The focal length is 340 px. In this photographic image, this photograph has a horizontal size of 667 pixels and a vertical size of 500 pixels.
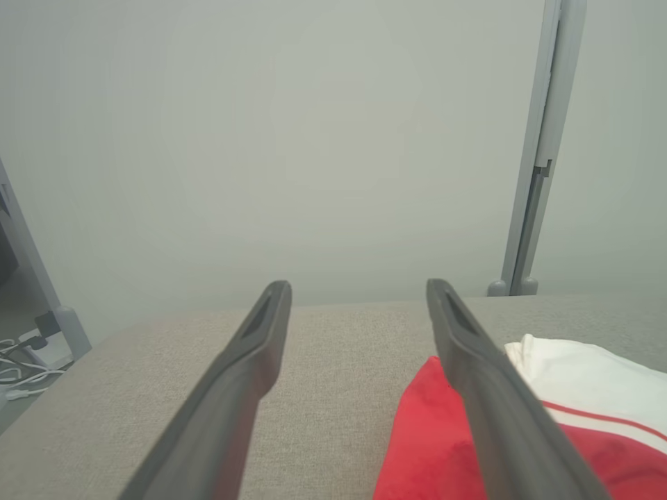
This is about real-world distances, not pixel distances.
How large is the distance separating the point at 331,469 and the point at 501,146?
622 mm

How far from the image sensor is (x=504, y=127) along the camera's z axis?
616mm

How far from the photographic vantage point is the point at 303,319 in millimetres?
422

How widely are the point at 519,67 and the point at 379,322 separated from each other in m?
0.524

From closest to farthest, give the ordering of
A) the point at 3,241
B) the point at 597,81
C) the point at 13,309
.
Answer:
the point at 597,81 → the point at 13,309 → the point at 3,241

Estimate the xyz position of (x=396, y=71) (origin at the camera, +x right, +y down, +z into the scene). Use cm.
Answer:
(10.8, -30.6, 58.5)

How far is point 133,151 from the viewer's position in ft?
2.068

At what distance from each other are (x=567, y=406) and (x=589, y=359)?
5.3 cm

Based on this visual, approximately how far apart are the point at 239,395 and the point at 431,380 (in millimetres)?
182

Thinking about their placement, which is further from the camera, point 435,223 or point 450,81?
point 435,223

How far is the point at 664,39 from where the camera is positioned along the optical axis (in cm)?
54.6

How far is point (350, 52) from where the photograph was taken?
0.575 meters

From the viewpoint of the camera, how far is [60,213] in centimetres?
66.9

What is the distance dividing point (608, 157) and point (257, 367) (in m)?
0.820

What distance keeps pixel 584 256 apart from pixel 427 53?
1.810 feet

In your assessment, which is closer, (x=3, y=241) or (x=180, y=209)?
(x=180, y=209)

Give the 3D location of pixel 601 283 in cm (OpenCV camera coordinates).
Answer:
(63.0, 7.8, 73.3)

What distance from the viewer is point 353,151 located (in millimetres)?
633

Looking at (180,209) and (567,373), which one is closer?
(567,373)

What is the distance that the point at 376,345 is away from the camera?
35.8 centimetres

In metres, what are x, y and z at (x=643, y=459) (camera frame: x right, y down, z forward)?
(0.161, 0.109, 0.152)

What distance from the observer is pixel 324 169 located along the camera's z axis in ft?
2.118

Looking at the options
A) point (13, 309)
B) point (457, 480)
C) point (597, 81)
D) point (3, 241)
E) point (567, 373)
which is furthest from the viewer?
point (3, 241)
